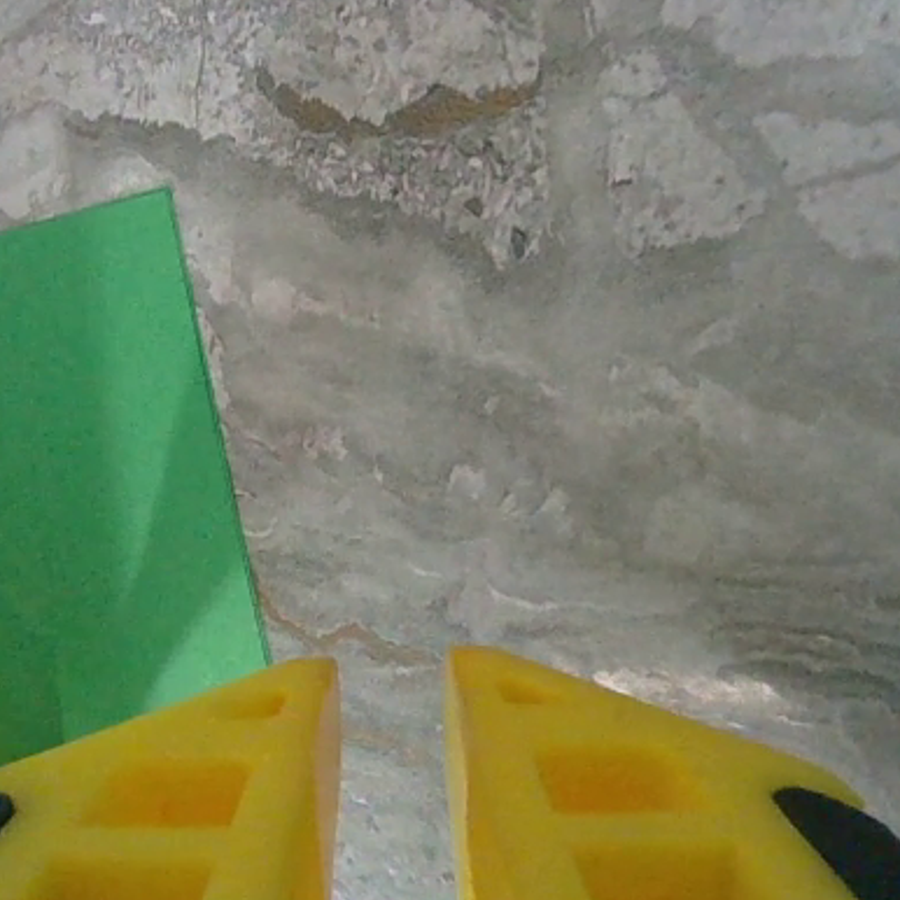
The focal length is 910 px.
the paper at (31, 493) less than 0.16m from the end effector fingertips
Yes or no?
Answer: yes
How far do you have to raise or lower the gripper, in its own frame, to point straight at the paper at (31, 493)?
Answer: 0.023m down
